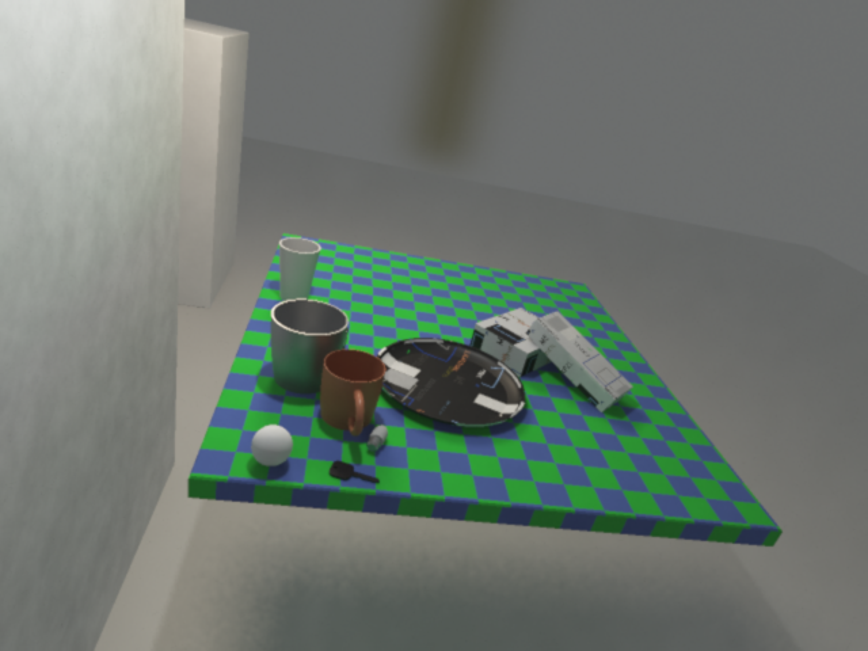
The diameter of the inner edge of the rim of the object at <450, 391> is 0.213 metres.
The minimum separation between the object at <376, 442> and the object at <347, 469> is 0.032 metres.
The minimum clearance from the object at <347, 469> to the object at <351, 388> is 0.031 metres.
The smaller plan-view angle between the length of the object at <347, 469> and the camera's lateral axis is 11°.
